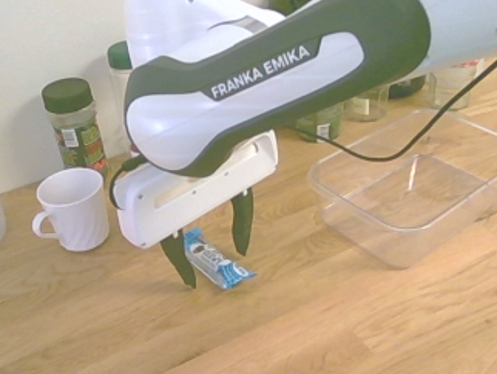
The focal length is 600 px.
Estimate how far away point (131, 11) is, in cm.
52.7
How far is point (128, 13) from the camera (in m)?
0.530
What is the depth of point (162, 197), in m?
0.616
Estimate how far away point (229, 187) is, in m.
0.670
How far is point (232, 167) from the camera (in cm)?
66.1
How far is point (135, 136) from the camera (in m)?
0.466
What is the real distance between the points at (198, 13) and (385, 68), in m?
0.220
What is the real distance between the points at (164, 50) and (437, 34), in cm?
26.6
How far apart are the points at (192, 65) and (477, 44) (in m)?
0.190
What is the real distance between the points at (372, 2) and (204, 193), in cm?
35.1
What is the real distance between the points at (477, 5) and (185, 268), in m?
0.446
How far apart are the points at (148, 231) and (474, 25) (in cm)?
38.4
